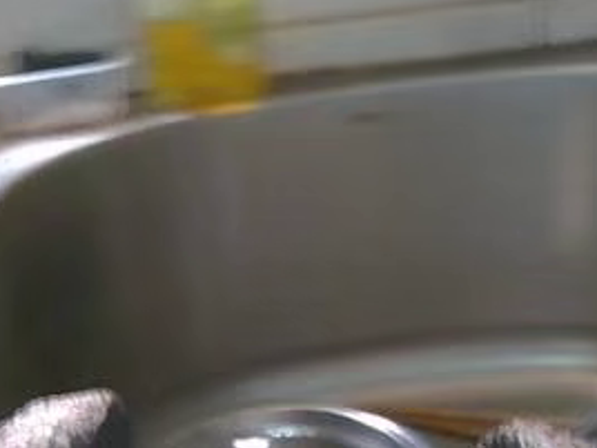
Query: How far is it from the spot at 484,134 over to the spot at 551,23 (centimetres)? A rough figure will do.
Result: 10 cm
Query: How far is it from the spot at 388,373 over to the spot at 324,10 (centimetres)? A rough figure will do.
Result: 24 cm
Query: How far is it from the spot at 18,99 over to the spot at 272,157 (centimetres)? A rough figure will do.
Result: 15 cm
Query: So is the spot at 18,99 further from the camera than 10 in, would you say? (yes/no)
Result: Yes
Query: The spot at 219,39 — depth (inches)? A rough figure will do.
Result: 21 in
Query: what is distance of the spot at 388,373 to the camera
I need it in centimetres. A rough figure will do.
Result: 58 cm
